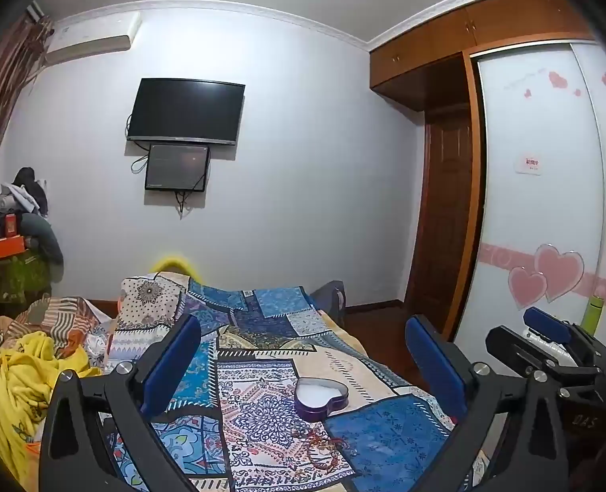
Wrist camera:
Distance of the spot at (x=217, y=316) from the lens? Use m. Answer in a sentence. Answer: Relative to the camera, the spot at (x=217, y=316) sits at a depth of 0.78m.
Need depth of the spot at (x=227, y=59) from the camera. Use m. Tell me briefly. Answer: The depth of the spot at (x=227, y=59) is 1.29m.
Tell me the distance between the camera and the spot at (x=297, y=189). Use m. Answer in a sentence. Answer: Along the camera's viewing axis, the spot at (x=297, y=189) is 1.70m out.
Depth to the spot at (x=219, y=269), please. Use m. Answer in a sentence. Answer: In camera coordinates, the spot at (x=219, y=269) has a depth of 1.58m.
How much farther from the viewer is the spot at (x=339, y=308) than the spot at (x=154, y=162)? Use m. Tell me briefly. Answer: Depth-wise, the spot at (x=339, y=308) exceeds the spot at (x=154, y=162) by 0.45m.
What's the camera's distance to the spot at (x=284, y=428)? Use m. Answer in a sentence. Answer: Judging by eye, the spot at (x=284, y=428) is 0.31m from the camera.
